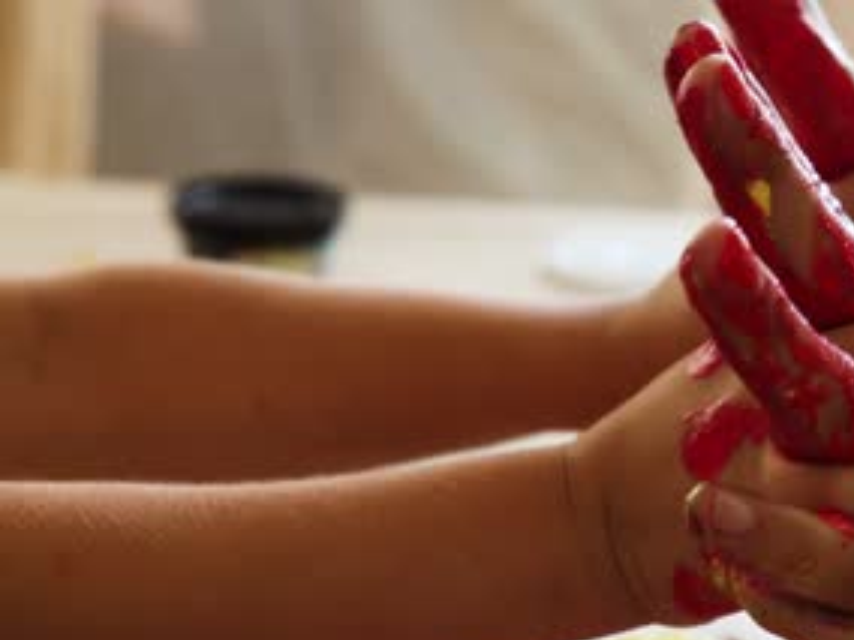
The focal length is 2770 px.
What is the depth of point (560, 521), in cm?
72.5
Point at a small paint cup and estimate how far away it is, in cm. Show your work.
Location: (260, 220)
Edges: (172, 211), (335, 226)
Span in the image = √((335 − 172)² + (226 − 211)²) = 164 px
Real span ≈ 6.8 cm
Depth = focal length × real span ÷ span in the image = 2770 × 6.8 ÷ 164 = 114.9 cm
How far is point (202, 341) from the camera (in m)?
0.858
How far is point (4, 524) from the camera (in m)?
0.704
